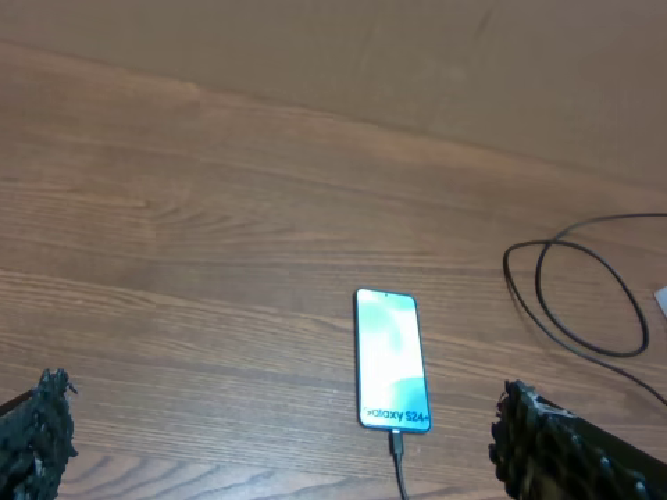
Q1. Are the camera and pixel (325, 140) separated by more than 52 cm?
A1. Yes

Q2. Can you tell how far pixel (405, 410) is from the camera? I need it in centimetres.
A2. 46.6

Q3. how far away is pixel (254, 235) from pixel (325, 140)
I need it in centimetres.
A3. 22.3

